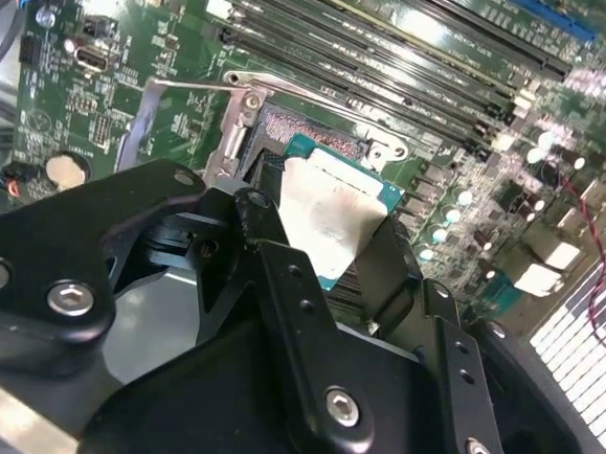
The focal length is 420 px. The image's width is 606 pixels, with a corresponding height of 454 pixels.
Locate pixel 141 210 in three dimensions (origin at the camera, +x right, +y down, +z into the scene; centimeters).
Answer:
(-3.5, -0.3, 8.8)

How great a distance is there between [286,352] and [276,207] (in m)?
0.060

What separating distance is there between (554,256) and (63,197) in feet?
0.786

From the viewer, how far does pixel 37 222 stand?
0.072 metres

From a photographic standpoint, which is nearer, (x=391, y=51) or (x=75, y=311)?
(x=75, y=311)

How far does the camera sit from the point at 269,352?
0.246 ft

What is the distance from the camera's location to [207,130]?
21.6 cm

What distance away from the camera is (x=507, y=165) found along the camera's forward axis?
232mm

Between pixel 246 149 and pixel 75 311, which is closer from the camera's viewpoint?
pixel 75 311

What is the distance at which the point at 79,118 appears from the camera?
211 mm

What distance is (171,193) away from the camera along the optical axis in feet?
0.323

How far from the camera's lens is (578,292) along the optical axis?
0.228 meters

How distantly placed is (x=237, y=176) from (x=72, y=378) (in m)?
0.170

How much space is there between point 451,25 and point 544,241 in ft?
0.428

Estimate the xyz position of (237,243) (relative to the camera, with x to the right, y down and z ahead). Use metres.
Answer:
(-0.016, 0.004, 0.103)

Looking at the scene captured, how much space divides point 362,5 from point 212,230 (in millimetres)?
142

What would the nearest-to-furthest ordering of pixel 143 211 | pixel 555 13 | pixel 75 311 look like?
pixel 75 311 → pixel 143 211 → pixel 555 13

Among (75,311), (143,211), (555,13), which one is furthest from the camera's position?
(555,13)

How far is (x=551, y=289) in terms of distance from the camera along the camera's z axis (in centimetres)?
23.8

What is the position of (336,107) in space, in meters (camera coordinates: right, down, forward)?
(0.017, -0.061, 0.211)

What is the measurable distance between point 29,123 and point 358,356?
21.3 cm

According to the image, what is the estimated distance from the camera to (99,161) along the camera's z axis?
0.223 m

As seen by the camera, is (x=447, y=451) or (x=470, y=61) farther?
(x=470, y=61)
